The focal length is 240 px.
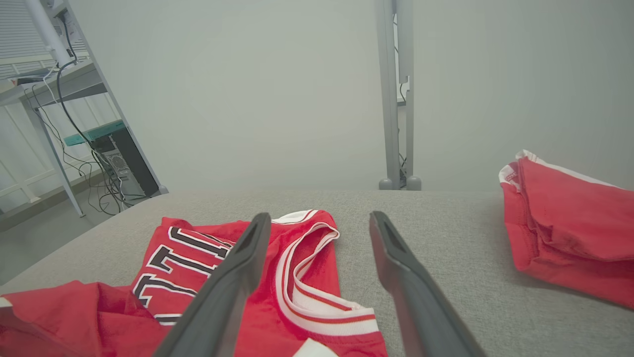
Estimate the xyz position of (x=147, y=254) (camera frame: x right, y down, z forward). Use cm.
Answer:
(-14.3, 6.4, 20.6)

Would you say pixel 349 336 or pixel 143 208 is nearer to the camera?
pixel 349 336

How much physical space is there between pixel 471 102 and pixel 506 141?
128 mm

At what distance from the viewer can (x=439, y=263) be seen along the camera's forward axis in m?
0.238

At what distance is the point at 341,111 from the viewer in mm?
669

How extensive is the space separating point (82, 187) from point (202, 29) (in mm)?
1879

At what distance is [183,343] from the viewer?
0.180 ft

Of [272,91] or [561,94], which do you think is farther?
[272,91]

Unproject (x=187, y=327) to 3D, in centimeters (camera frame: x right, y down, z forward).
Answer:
(-3.0, 3.5, 5.8)

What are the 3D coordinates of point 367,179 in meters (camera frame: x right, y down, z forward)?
(0.154, 0.003, 0.737)

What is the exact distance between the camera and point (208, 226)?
260 mm

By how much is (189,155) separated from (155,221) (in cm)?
52.5

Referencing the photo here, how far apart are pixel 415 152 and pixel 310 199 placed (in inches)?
15.11

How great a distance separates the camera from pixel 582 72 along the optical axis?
464 millimetres

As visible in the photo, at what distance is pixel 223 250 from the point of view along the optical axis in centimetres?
22.2

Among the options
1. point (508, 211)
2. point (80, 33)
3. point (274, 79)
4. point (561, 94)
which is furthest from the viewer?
point (80, 33)

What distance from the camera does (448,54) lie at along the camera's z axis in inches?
21.12

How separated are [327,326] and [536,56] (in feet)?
2.111

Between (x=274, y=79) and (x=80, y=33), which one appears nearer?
(x=274, y=79)

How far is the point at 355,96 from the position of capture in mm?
638

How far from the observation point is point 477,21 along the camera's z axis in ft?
1.609

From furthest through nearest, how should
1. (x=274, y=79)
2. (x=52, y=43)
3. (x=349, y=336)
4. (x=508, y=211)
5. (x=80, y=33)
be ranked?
(x=52, y=43), (x=80, y=33), (x=274, y=79), (x=508, y=211), (x=349, y=336)

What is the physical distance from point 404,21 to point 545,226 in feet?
1.706
